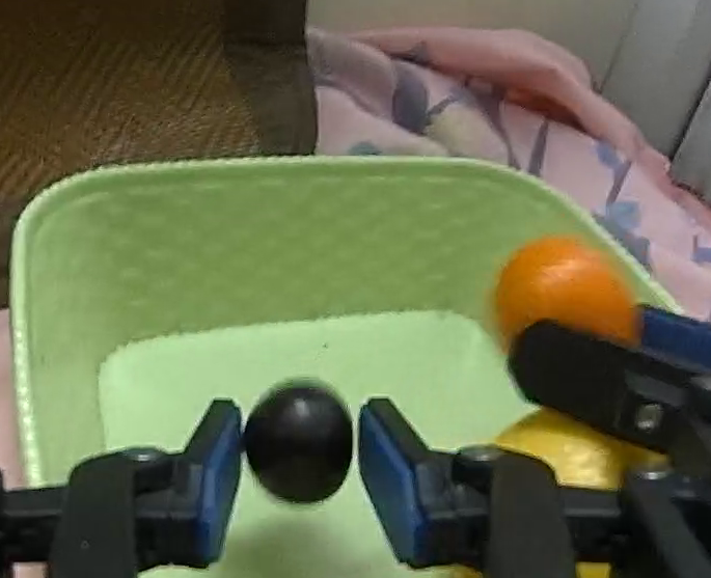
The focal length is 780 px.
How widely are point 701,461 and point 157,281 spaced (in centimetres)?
15.8

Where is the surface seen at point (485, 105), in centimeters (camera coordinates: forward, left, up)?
(37.1, -6.4, 9.0)

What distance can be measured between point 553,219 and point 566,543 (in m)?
0.180

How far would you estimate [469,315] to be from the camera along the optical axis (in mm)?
269

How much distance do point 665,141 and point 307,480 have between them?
426 mm

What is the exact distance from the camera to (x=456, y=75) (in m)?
0.364

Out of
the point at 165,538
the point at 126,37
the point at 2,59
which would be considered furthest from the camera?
the point at 126,37

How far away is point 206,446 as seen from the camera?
125mm

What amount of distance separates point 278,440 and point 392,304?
0.122 m

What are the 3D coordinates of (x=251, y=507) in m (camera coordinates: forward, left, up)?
(0.194, 0.026, -0.057)

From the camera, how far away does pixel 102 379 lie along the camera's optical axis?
213 mm

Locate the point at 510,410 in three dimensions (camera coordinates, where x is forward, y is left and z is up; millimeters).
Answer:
(243, -50, -39)

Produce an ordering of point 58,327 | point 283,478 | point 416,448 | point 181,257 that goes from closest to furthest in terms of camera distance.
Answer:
point 416,448, point 283,478, point 58,327, point 181,257

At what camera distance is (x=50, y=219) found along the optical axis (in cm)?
18.9

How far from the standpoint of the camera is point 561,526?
0.282ft

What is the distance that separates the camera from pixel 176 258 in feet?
0.726

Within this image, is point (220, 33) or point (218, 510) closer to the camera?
point (218, 510)

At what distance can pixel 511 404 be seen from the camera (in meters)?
0.245

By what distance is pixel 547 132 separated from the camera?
0.381 m

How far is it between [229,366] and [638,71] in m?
0.359

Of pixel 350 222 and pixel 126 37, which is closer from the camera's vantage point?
pixel 350 222

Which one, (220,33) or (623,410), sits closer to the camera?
(623,410)
